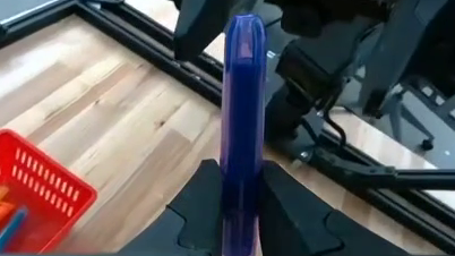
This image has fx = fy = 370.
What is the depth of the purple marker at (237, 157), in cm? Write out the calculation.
Physical size ≈ 1.0 cm
Edge pixels: (220, 157), (260, 158)
Apparent size = √((260 - 220)² + (158 - 157)²) = 40 px
Distance = focal length · physical size / apparent size = 370 · 1.0 / 40 = 9.2 cm
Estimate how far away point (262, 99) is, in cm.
9.2
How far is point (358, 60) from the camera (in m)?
0.43
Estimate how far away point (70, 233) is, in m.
0.36
